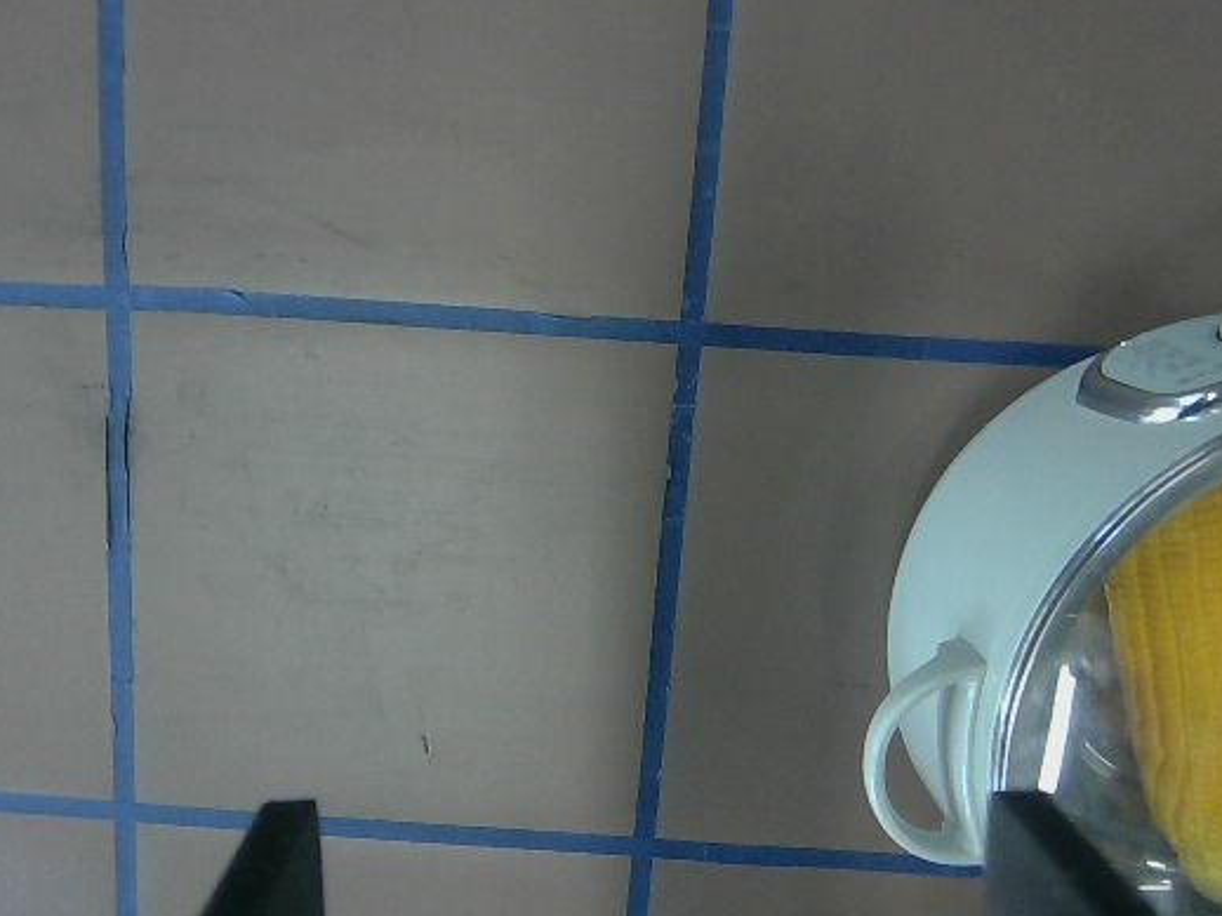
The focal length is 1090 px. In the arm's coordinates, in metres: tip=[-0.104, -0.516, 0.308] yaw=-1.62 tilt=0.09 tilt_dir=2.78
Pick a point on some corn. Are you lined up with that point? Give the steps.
Corn: at (1190, 613)
Spot straight below the gripper: (607, 431)
Offset right in the image: about 0.201 m
Offset up in the image: about -0.050 m
Image right, in the arm's axes = (cos(yaw), sin(yaw)) = (cos(-1.62), sin(-1.62)) = (-0.049, -0.999)
Image up, in the arm's axes = (-sin(yaw), cos(yaw)) = (0.999, -0.049)
Move = offset right * image right + offset up * image up = 0.201 * (-0.049, -0.999) + (-0.050) * (0.999, -0.049) = (-0.060, -0.198) m
Target = tip + move = (-0.104, -0.516) + (-0.060, -0.198) = (-0.164, -0.714) m
Distance to move = sqrt((-0.060)^2 + (-0.198)^2) = 0.207 m
Lined up (within 0.02 m)? 0.207 >= 0.02, so no
